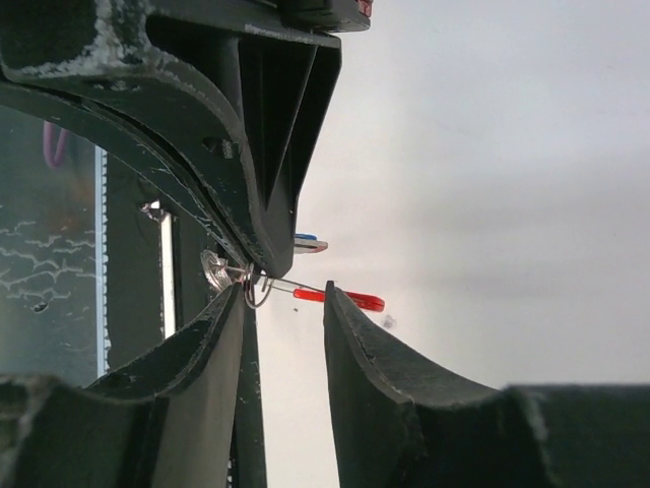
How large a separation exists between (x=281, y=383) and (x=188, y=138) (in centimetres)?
39.8

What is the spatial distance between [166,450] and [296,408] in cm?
41.8

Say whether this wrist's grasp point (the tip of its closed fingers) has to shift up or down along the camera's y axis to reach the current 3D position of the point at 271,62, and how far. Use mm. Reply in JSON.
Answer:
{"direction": "up", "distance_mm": 66}

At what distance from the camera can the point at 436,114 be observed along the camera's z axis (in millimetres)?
524

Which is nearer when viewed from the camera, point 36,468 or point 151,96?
point 36,468

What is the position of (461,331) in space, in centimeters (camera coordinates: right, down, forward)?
(14.5, 9.4, 48.2)

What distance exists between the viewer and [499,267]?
1.641 feet

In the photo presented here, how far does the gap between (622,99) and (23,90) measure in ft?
2.142

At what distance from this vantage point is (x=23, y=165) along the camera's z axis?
1.467 feet

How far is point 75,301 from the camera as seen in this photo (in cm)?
43.1

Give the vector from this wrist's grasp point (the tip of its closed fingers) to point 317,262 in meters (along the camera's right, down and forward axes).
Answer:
(0.005, 0.003, 0.327)

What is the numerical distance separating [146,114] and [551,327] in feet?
1.692

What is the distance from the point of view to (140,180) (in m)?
0.459

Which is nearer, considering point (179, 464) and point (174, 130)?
point (179, 464)

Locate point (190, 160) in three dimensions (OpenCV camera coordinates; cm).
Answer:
(-3.1, -1.9, 9.8)

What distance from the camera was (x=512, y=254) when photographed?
0.505 m

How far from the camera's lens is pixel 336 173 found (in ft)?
1.631

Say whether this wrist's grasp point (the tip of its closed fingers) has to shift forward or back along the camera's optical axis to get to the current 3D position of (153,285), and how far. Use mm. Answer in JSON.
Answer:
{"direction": "forward", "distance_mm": 295}

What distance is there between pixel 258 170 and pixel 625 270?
53.3 centimetres

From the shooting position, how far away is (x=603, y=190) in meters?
0.533

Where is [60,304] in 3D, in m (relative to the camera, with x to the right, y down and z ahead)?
(-0.274, 0.063, 0.428)

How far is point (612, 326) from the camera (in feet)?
1.656

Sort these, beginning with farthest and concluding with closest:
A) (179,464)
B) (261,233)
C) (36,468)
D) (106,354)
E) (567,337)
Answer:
(567,337)
(106,354)
(261,233)
(179,464)
(36,468)

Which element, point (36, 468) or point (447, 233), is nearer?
point (36, 468)

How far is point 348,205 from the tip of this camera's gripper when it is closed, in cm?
35.0

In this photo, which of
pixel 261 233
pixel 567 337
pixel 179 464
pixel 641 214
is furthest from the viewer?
pixel 641 214

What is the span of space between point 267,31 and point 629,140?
596 mm
